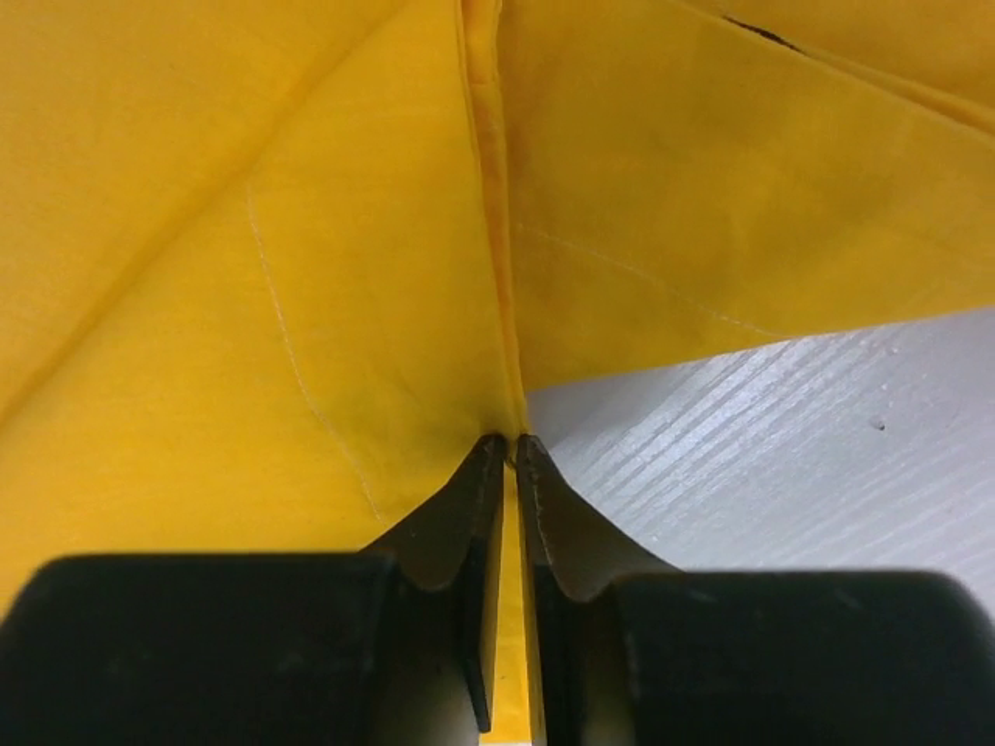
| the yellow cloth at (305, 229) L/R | left |
